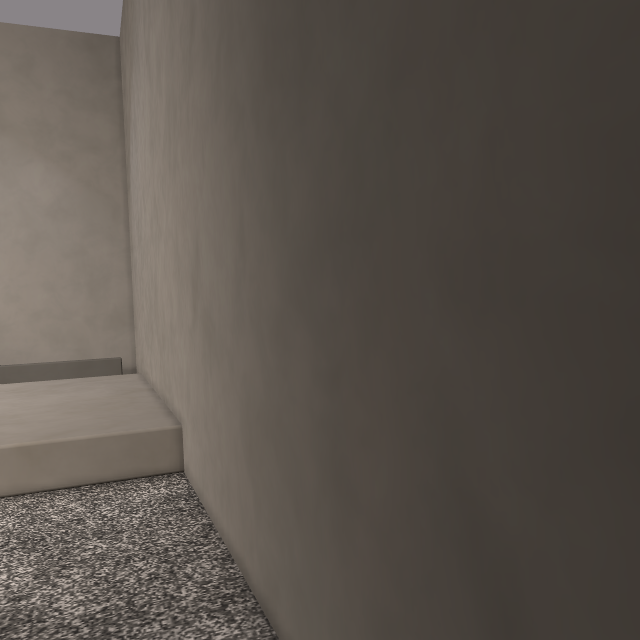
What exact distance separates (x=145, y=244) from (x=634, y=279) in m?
2.774

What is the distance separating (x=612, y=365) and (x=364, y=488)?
0.350m

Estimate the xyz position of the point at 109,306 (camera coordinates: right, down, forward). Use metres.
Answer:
(-1.418, -0.091, 3.888)

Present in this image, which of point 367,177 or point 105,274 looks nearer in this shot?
point 367,177

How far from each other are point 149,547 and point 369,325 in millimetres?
1009

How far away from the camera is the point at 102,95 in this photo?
151.92 inches

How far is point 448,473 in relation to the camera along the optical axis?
45.3 centimetres

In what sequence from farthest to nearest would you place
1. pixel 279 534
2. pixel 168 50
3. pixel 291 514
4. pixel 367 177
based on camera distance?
pixel 168 50, pixel 279 534, pixel 291 514, pixel 367 177

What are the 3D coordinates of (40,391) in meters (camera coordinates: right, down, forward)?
(-1.408, 0.360, 2.907)

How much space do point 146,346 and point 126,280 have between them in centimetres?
100.6

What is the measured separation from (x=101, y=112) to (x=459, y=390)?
4.030 meters

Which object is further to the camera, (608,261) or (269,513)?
(269,513)

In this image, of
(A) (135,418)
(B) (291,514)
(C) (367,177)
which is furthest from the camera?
(A) (135,418)

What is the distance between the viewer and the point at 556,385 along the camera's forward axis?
0.342 meters

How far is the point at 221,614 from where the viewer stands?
3.337 feet

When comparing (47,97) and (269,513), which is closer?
(269,513)

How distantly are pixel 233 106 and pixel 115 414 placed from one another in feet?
4.817

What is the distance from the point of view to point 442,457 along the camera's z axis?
18.12 inches

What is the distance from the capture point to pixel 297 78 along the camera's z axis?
72.6 centimetres

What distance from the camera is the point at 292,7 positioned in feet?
2.397

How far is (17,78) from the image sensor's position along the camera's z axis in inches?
144.64

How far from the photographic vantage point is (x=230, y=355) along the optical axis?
1168 mm

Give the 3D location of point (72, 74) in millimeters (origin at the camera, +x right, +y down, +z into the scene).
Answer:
(-1626, -1612, 3791)
